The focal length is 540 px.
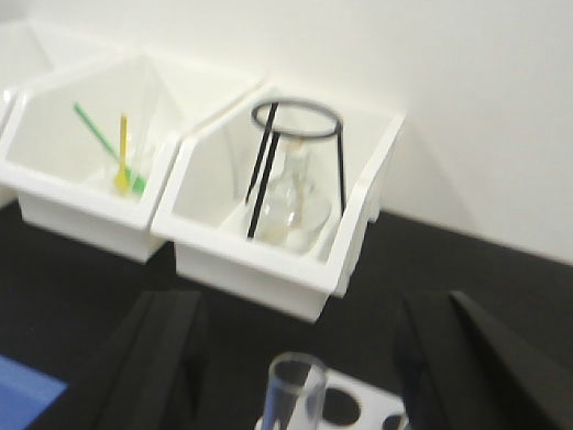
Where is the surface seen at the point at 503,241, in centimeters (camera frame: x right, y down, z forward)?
(23.6, 2.9, 59.2)

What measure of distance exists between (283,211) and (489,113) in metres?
0.231

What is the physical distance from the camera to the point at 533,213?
1.861 feet

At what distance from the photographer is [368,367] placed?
0.417 metres

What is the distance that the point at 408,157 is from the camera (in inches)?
23.01

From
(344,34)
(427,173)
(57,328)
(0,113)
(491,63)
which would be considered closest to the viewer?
(57,328)

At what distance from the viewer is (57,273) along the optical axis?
46.1 cm

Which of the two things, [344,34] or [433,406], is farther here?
[344,34]

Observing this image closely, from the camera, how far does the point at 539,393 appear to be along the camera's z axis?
75 millimetres

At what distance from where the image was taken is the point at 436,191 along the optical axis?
592mm

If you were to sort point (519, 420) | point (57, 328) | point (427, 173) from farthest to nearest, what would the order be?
1. point (427, 173)
2. point (57, 328)
3. point (519, 420)

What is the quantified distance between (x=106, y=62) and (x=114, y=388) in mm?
557

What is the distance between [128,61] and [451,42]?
1.127ft

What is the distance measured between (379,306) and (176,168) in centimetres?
21.0

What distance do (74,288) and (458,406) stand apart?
16.49 inches

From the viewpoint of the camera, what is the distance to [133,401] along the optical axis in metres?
0.080

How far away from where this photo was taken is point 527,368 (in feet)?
0.268

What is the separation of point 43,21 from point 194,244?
415 millimetres

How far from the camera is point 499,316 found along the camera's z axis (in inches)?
19.23

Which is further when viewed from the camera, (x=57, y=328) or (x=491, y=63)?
(x=491, y=63)

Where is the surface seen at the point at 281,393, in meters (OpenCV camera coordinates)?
(-0.002, 0.053, 0.166)

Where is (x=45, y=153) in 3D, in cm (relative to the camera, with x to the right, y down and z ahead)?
(-22.4, -5.8, 51.1)
